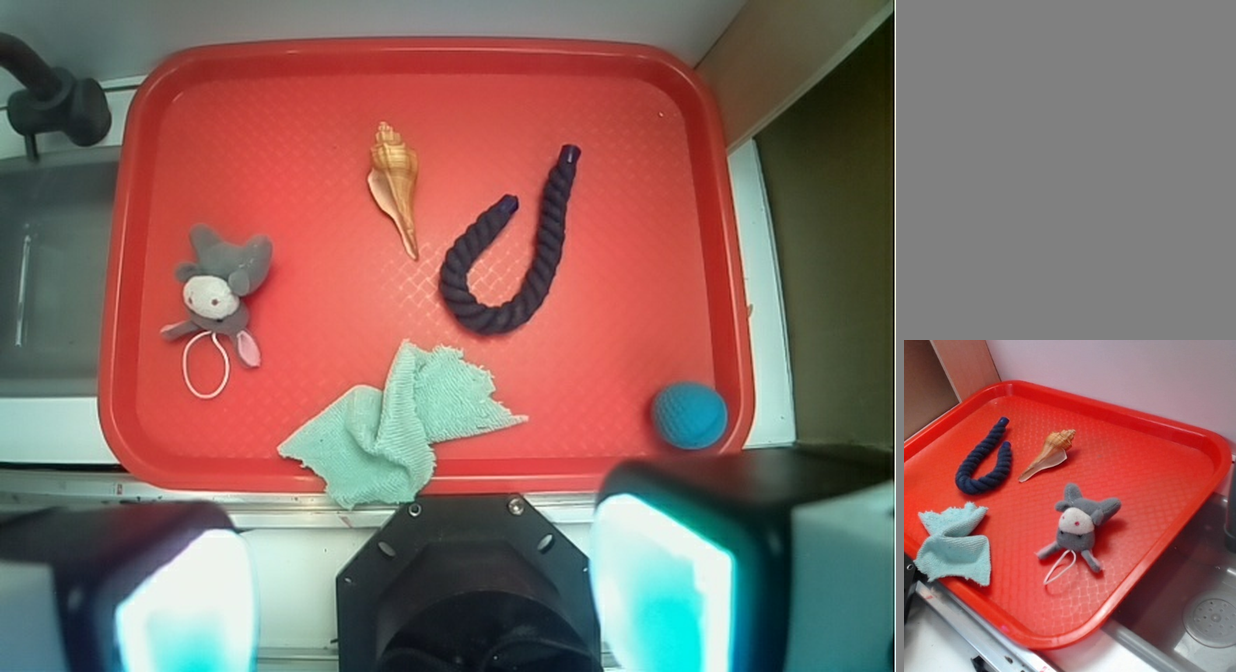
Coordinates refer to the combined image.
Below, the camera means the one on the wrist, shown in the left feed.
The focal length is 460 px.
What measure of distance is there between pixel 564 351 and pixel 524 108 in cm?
16.9

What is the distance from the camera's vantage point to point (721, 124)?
0.310 m

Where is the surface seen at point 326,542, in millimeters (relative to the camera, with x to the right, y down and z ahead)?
(-61, 123, 281)

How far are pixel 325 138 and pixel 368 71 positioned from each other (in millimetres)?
58

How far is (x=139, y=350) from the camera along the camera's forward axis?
29.1cm

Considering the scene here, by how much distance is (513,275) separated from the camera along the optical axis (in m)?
0.298

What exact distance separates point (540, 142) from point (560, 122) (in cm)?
2.1

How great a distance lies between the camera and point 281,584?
0.279 meters

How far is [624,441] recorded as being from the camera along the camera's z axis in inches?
11.39

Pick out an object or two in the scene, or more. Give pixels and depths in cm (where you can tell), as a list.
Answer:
- shell [392,187]: 29.4 cm
- grey plush mouse [218,279]: 27.4 cm
- blue ball [687,414]: 26.9 cm
- teal cloth [392,428]: 26.8 cm
- curved dark blue rope [548,254]

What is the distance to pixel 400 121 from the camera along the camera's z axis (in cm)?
30.9

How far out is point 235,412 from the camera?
0.289m

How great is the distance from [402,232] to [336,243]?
4.4 cm

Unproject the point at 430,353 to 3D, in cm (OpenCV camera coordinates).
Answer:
(0.3, 0.7, 29.0)

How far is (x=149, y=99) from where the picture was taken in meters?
0.301
